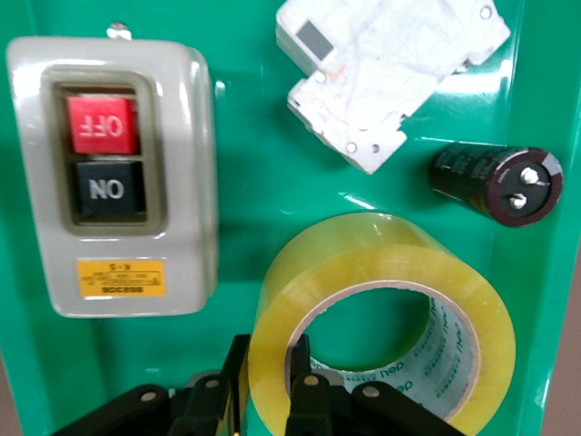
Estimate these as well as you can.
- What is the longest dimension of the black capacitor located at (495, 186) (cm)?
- 5.4 centimeters
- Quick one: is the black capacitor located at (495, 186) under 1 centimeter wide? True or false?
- False
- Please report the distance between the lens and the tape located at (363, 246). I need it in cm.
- 12.8 centimeters
